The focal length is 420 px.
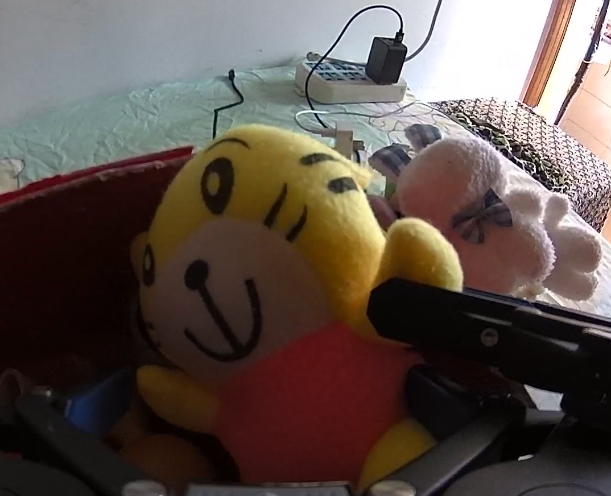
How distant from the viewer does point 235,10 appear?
55.8 cm

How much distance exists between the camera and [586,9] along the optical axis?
1124mm

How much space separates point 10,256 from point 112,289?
2.46 inches

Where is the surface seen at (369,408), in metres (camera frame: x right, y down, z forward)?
(0.021, 0.050, 0.126)

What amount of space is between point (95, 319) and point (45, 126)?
0.361 meters

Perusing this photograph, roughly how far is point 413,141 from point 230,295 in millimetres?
243

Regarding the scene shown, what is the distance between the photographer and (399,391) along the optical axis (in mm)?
128

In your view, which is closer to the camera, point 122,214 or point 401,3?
point 122,214

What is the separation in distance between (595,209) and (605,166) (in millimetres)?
234

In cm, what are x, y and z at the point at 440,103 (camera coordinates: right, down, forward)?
(35.5, -37.7, 102.4)

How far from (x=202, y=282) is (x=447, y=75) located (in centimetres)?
104.9

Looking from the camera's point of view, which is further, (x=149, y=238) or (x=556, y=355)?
(x=149, y=238)

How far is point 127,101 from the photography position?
0.511 meters

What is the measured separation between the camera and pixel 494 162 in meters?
0.256

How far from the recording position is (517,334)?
0.096 meters

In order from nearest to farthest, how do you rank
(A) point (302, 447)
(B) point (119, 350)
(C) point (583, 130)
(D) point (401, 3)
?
(A) point (302, 447) < (B) point (119, 350) < (D) point (401, 3) < (C) point (583, 130)

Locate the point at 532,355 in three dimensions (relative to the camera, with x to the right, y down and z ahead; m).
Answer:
(0.057, 0.026, 0.092)

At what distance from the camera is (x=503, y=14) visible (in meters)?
0.967

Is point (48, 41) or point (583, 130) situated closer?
point (48, 41)

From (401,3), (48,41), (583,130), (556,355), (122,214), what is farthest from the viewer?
(583,130)

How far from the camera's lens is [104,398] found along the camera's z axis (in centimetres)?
10.6

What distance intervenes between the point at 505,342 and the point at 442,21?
3.176ft

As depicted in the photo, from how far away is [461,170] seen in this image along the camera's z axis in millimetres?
249
